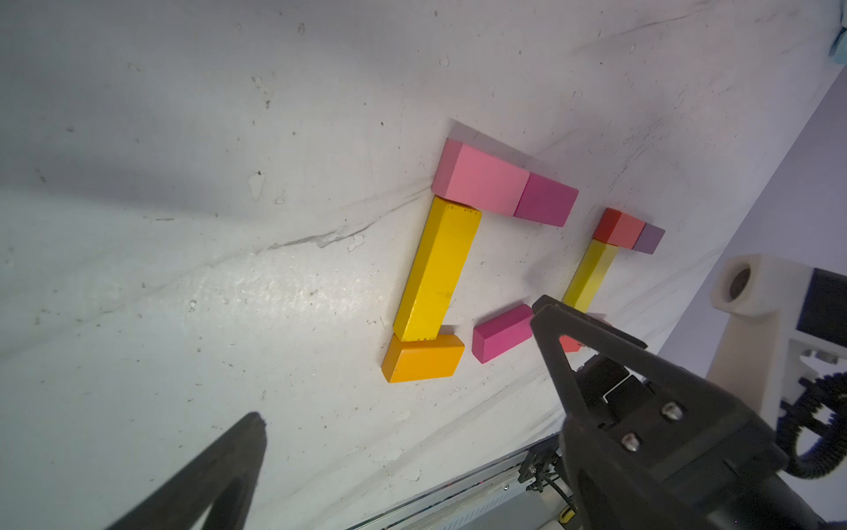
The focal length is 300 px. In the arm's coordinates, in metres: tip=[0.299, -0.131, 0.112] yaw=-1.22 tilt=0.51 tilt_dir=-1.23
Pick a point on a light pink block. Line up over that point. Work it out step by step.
Light pink block: at (481, 183)
Where the gripper would land: (333, 283)
Error right in the picture ≈ 0.087 m
Error up in the picture ≈ 0.047 m
Picture right, in the arm's axes = (cos(yaw), sin(yaw)) = (cos(-1.22), sin(-1.22)) = (0.344, -0.939)
Picture up, in the arm's axes = (-sin(yaw), cos(yaw)) = (0.939, 0.344)
Move = error right × picture right + error up × picture up = 0.087 × (0.344, -0.939) + 0.047 × (0.939, 0.344) = (0.074, -0.066) m
New position = tip + move = (0.299, -0.131) + (0.074, -0.066) = (0.373, -0.197) m
Distance to move = √(0.074² + (-0.066)²) = 0.099 m
Already lined up (within 0.02 m)? 0.099 ≥ 0.02, so no
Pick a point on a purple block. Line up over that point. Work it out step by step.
Purple block: at (648, 238)
Where the gripper would land: (333, 283)
Error right in the picture ≈ 0.336 m
Error up in the picture ≈ -0.040 m, ignoring height (the point only appears above the landing spot because of the viewpoint)
Picture right, in the arm's axes = (cos(yaw), sin(yaw)) = (cos(-1.22), sin(-1.22)) = (0.344, -0.939)
Picture up, in the arm's axes = (-sin(yaw), cos(yaw)) = (0.939, 0.344)
Move = error right × picture right + error up × picture up = 0.336 × (0.344, -0.939) + (-0.040) × (0.939, 0.344) = (0.078, -0.329) m
New position = tip + move = (0.299, -0.131) + (0.078, -0.329) = (0.377, -0.460) m
Distance to move = √(0.078² + (-0.329)²) = 0.338 m
Already lined up (within 0.02 m)? 0.338 ≥ 0.02, so no
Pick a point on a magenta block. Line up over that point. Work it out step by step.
Magenta block: at (545, 202)
Where the gripper would land: (333, 283)
Error right in the picture ≈ 0.149 m
Error up in the picture ≈ 0.028 m
Picture right, in the arm's axes = (cos(yaw), sin(yaw)) = (cos(-1.22), sin(-1.22)) = (0.344, -0.939)
Picture up, in the arm's axes = (-sin(yaw), cos(yaw)) = (0.939, 0.344)
Move = error right × picture right + error up × picture up = 0.149 × (0.344, -0.939) + 0.028 × (0.939, 0.344) = (0.078, -0.130) m
New position = tip + move = (0.299, -0.131) + (0.078, -0.130) = (0.377, -0.261) m
Distance to move = √(0.078² + (-0.130)²) = 0.152 m
Already lined up (within 0.02 m)? 0.152 ≥ 0.02, so no
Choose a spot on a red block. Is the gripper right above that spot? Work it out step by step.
Red block: at (619, 228)
Where the gripper would land: (333, 283)
Error right in the picture ≈ 0.264 m
Error up in the picture ≈ -0.014 m, ignoring height (the point only appears above the landing spot because of the viewpoint)
Picture right, in the arm's axes = (cos(yaw), sin(yaw)) = (cos(-1.22), sin(-1.22)) = (0.344, -0.939)
Picture up, in the arm's axes = (-sin(yaw), cos(yaw)) = (0.939, 0.344)
Move = error right × picture right + error up × picture up = 0.264 × (0.344, -0.939) + (-0.014) × (0.939, 0.344) = (0.078, -0.253) m
New position = tip + move = (0.299, -0.131) + (0.078, -0.253) = (0.377, -0.384) m
Distance to move = √(0.078² + (-0.253)²) = 0.265 m
Lined up (within 0.02 m)? 0.265 ≥ 0.02, so no
